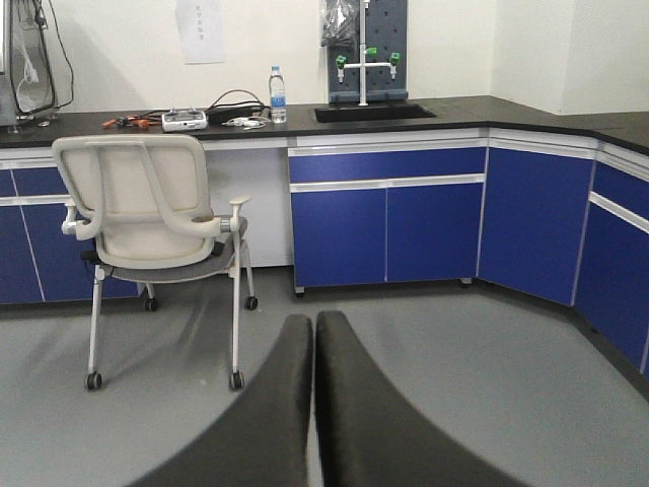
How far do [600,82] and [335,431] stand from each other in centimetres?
221.2

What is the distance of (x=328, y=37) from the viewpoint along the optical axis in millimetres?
2384

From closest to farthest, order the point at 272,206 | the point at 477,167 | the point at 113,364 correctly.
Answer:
the point at 113,364 → the point at 477,167 → the point at 272,206

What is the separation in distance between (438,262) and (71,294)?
154.8 cm

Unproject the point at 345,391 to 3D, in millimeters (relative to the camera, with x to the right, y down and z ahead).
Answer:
(5, 28, 82)

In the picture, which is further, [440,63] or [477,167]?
[440,63]

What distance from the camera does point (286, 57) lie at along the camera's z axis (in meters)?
2.464

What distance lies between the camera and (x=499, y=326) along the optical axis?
194.1cm

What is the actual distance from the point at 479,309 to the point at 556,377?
44.8 cm

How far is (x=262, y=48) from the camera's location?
2.440 m

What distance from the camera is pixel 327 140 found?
191.3 centimetres

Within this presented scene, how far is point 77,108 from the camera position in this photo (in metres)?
2.528

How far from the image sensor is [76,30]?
7.839 feet

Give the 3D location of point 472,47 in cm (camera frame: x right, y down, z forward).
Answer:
(79.9, -86.9, 252.6)

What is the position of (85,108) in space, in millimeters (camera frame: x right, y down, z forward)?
(-1143, -565, 2535)

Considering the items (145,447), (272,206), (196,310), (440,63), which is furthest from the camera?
(440,63)

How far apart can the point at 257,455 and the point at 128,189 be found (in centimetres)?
147.7

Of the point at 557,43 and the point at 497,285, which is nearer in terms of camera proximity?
the point at 557,43

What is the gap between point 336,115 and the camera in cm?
219.6

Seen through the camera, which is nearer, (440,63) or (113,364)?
(113,364)

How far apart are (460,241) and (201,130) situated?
1151mm

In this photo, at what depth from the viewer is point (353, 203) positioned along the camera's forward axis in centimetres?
202.0

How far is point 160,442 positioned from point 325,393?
1.550 m
